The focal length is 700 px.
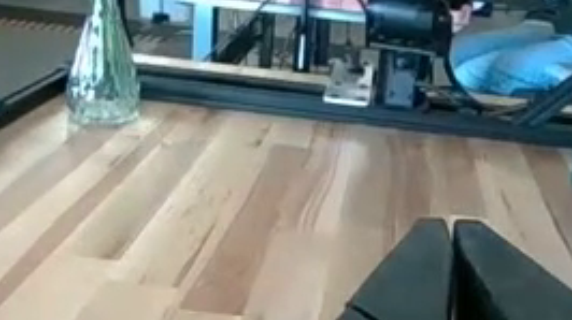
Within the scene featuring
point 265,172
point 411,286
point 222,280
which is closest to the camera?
point 411,286

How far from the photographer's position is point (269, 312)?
1.389ft

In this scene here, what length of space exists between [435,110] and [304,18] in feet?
3.528

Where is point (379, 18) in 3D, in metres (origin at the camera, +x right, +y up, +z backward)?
(0.098, 0.147, -0.714)

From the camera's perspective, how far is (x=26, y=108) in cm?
72.4

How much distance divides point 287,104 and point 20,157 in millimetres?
277

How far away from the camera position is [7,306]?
1.378 feet

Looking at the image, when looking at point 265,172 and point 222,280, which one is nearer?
point 222,280

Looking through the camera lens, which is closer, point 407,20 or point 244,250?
point 244,250

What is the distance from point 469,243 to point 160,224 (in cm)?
44.7

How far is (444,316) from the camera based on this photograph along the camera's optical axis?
0.236 ft

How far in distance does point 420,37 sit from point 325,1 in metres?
1.087

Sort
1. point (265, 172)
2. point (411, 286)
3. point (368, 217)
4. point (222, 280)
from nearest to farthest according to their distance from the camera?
point (411, 286) → point (222, 280) → point (368, 217) → point (265, 172)

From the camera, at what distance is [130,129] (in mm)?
701

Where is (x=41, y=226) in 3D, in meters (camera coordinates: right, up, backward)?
(-0.165, -0.045, -0.511)

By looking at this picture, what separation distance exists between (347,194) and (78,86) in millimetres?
294

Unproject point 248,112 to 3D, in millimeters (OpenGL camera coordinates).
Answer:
(-37, 52, -768)

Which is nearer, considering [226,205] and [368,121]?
[226,205]

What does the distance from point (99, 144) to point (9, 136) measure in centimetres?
8.0

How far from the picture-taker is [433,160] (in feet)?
2.220

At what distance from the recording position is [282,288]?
449mm

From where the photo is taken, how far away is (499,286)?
3.09 inches

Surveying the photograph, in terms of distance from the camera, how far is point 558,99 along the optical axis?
718 mm
